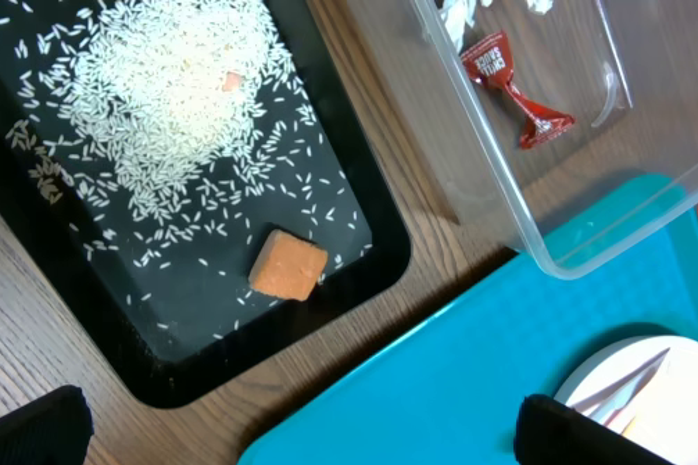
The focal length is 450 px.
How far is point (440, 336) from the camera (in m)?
0.335
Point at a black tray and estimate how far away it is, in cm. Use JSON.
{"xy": [183, 339], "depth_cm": 29.4}
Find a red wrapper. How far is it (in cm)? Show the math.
Location: (489, 56)
Edge pixels: (480, 42), (551, 138)
Size in the image = √((551 − 480)² + (138 − 42)²) = 119 px
Real size ≈ 7.9 cm
Distance from the camera = focal length × real size / size in the image = 450 × 7.9 / 119 = 29.9 cm
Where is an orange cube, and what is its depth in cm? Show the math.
Location: (292, 261)
Edge pixels: (260, 255), (316, 283)
Size in the image = √((316 − 260)² + (283 − 255)²) = 63 px
Real size ≈ 3.9 cm
Distance from the camera = focal length × real size / size in the image = 450 × 3.9 / 63 = 27.9 cm
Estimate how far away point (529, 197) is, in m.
0.330
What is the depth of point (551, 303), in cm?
35.0
